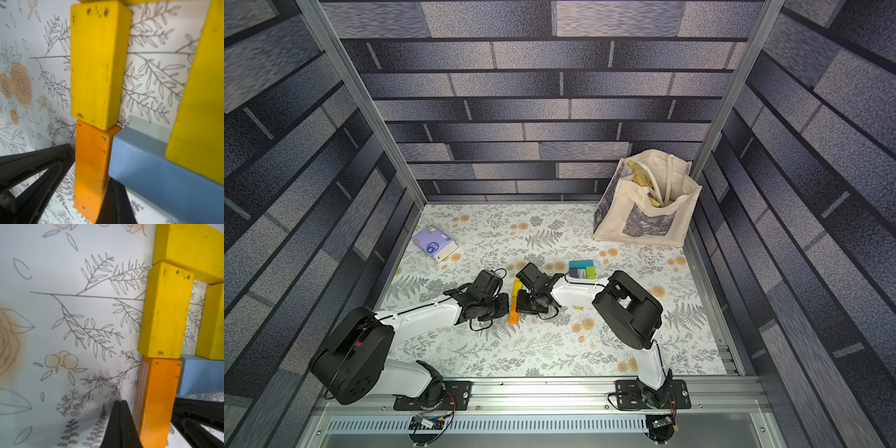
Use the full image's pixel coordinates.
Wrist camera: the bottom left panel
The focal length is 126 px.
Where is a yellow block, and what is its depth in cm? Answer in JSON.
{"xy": [165, 311], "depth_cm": 8.4}
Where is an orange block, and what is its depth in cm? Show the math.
Position in the image: (156, 398)
Edge pixels: (135, 398), (173, 406)
Apparent span = sqrt((173 - 135)^2 + (406 - 398)^2) = 39 px
Physical span ≈ 2.8 cm
Distance from the camera = focal length * physical span / apparent span = 126 * 2.8 / 39 = 9.0 cm
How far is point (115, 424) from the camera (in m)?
0.07
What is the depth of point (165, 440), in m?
0.10
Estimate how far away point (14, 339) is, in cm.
6.9
